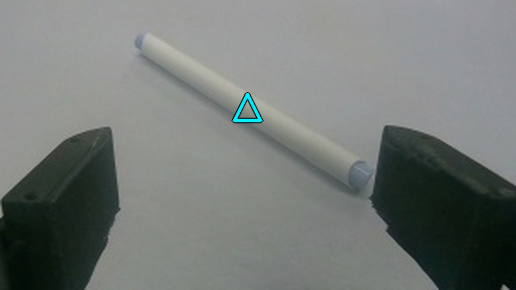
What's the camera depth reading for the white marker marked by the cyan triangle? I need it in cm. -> 18.0cm or so.
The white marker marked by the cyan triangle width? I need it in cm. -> The white marker marked by the cyan triangle: about 1.3cm.
